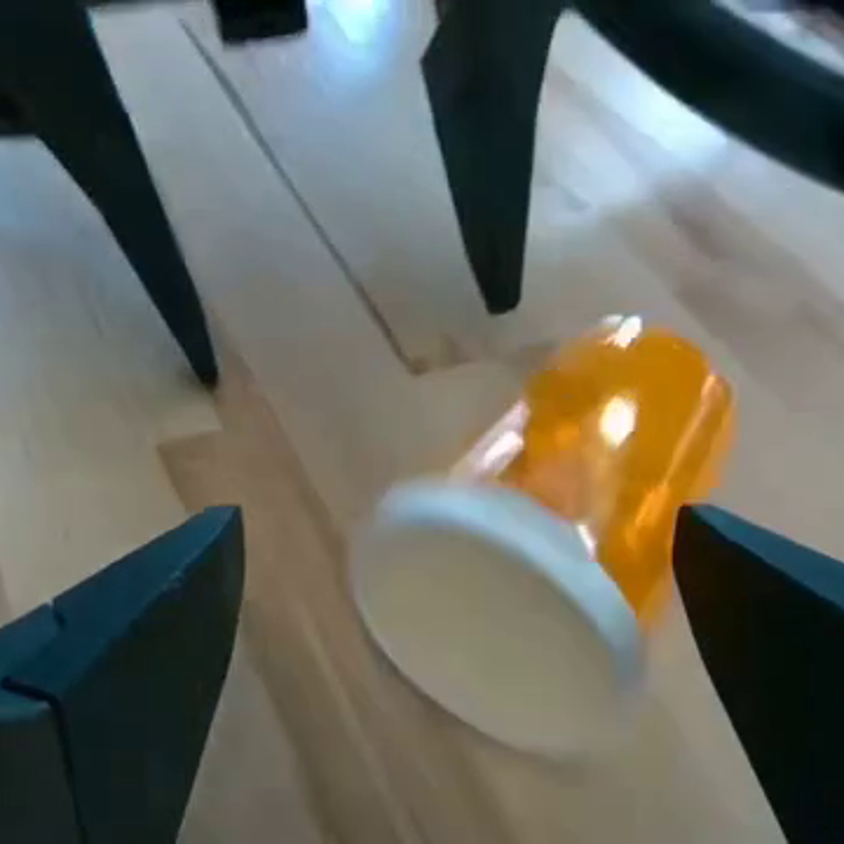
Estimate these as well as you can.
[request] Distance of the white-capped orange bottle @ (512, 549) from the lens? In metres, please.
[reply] 0.097 metres
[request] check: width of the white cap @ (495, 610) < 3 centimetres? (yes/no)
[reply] No
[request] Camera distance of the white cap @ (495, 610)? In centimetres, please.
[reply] 10.5 centimetres
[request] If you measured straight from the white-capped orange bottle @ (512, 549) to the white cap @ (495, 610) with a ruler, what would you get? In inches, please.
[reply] 0.5 inches
